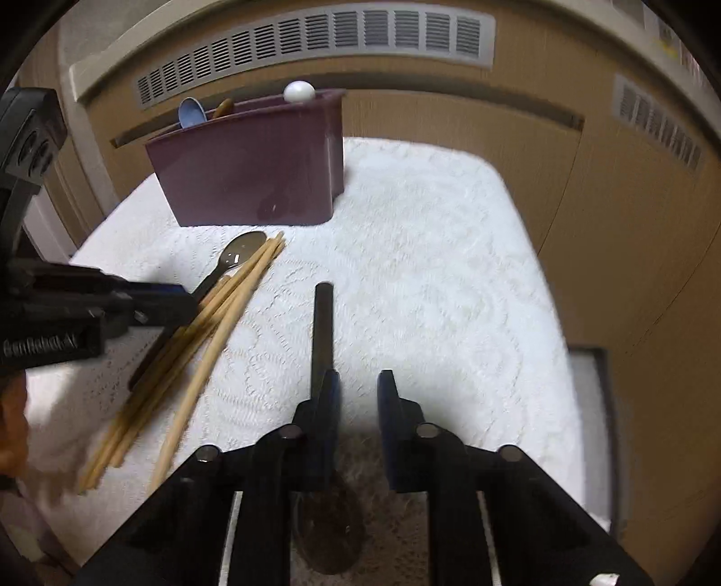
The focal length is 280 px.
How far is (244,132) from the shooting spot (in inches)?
6.34

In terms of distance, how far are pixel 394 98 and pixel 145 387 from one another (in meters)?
0.402

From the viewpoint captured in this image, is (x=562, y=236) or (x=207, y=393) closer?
(x=207, y=393)

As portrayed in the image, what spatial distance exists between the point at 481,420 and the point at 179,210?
310 millimetres

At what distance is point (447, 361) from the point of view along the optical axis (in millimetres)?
145

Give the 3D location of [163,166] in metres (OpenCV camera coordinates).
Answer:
(-0.183, -0.130, 0.186)

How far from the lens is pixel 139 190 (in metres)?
0.348

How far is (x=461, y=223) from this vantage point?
223 mm

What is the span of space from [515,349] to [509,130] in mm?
314

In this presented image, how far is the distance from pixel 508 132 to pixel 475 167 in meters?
0.083

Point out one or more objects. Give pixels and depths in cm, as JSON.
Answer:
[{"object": "dark spoon", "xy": [323, 325], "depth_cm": 16.2}, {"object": "blue spoon", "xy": [192, 112], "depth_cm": 20.3}, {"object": "white textured cloth", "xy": [450, 270], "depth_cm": 18.8}, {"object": "metal spoon", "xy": [243, 250], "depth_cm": 21.0}, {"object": "purple utensil holder", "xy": [253, 171], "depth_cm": 18.8}, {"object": "white spoon", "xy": [299, 90], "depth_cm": 13.9}]

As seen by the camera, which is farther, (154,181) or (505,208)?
(154,181)

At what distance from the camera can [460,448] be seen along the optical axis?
0.229 ft

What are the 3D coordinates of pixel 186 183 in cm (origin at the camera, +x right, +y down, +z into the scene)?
(-15.9, -11.2, 20.1)

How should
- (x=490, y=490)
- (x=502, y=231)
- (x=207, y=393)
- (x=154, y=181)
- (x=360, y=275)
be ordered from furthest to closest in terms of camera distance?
(x=154, y=181), (x=502, y=231), (x=360, y=275), (x=207, y=393), (x=490, y=490)

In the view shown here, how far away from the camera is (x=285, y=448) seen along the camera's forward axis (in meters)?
0.071

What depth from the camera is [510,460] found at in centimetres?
6.4

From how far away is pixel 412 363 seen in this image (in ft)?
0.477
